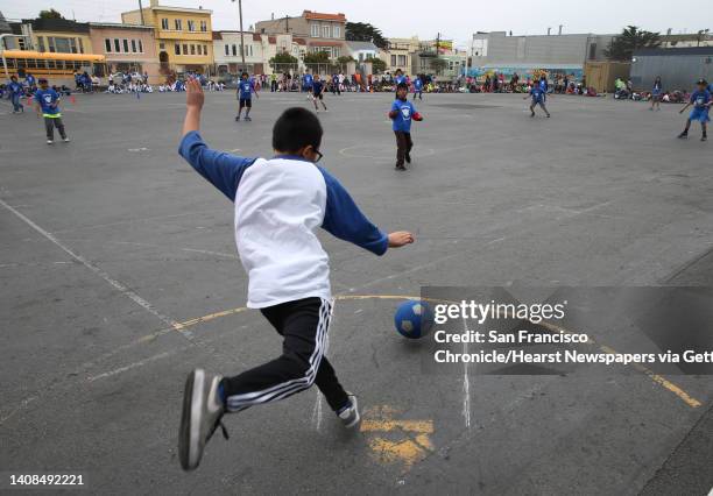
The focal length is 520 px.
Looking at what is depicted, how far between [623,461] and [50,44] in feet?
233

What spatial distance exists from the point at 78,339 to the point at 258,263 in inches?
107

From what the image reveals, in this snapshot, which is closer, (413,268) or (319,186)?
(319,186)

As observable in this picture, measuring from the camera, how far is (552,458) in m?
3.01

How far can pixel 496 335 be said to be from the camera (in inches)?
178

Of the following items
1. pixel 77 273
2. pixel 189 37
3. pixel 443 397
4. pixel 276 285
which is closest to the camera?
pixel 276 285

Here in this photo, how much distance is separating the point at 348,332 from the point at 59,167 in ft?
35.4

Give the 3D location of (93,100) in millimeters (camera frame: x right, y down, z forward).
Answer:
(-18364, -10302, 36281)

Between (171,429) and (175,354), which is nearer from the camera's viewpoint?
(171,429)

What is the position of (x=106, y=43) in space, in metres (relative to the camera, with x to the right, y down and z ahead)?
(-30.27, -24.77, 62.88)

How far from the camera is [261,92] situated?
158 ft

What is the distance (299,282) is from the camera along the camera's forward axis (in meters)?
2.50

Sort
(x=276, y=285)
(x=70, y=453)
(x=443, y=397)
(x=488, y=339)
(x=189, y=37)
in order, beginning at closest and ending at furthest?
(x=276, y=285), (x=70, y=453), (x=443, y=397), (x=488, y=339), (x=189, y=37)

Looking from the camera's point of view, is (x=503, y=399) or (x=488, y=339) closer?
(x=503, y=399)

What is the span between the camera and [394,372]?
3.94 m

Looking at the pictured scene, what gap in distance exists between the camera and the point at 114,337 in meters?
4.43

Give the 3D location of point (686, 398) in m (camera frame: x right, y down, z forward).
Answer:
(2.27, 1.04, 3.56)

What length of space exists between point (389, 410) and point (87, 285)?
375 cm

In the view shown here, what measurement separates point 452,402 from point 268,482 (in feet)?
4.52

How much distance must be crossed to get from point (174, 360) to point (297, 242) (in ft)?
6.90

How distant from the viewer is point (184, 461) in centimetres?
218

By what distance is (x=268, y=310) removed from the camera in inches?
102

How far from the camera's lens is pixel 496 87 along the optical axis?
4972 centimetres
